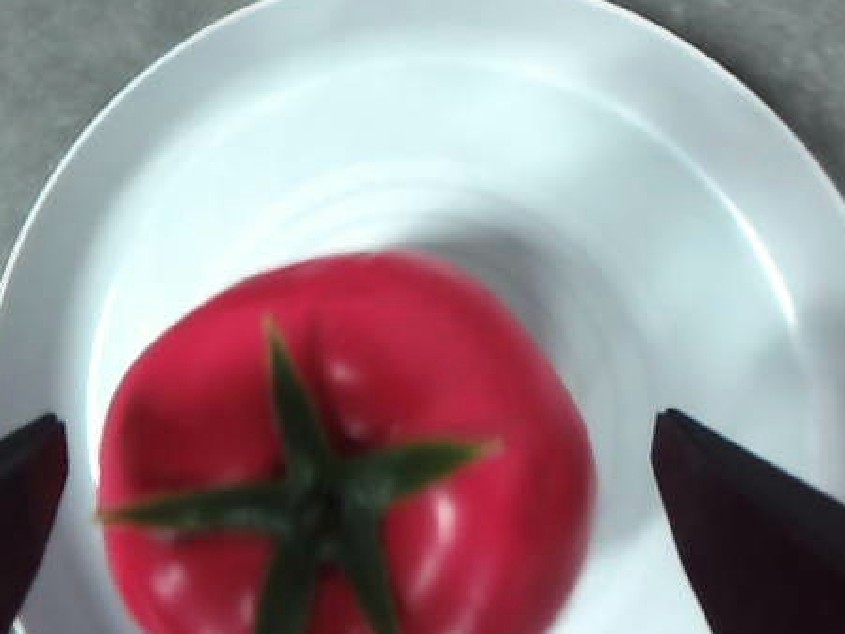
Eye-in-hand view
Relative move from jaws to the tomato seen at [346, 470]? Measure in centimetres. left: 0.3; down: 0.6; forward: 0.1
